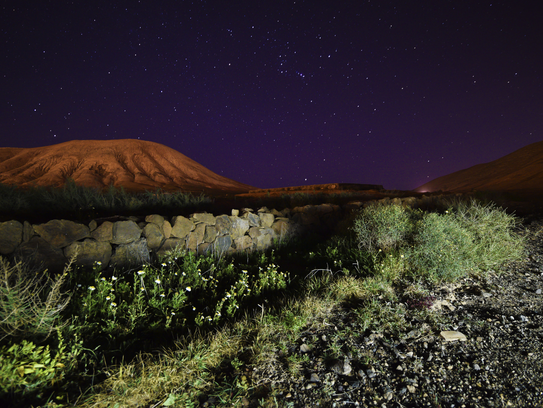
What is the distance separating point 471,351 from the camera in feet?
7.46

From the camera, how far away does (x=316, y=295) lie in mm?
3135

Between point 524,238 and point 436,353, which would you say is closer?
point 436,353

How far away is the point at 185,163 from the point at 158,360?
40.1 metres

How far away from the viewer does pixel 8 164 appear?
3001cm

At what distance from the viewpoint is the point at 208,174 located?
3948 cm

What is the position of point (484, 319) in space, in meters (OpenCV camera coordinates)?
(2.28, 1.25, 2.75)

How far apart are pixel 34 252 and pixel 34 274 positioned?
0.92ft

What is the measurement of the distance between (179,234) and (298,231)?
2.92 m

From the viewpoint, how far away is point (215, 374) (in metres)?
1.93

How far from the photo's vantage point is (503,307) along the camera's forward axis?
299cm

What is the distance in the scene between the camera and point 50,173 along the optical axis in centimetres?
2670

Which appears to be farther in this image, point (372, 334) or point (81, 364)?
point (372, 334)

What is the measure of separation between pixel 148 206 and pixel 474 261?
5873 mm

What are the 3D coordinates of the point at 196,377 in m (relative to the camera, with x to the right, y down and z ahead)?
(-0.58, 1.33, 1.85)

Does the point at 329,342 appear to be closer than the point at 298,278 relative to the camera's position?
Yes

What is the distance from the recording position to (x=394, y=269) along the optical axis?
370 cm

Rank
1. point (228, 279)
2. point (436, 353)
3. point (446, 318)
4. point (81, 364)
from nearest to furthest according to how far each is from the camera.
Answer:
point (81, 364) < point (436, 353) < point (446, 318) < point (228, 279)

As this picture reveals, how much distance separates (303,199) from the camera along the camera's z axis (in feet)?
27.2

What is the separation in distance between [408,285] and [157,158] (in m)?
39.3

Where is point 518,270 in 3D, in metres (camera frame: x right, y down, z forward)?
(3.82, 1.03, 3.99)

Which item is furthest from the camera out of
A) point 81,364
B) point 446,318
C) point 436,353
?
point 446,318

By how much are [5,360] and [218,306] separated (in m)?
1.67
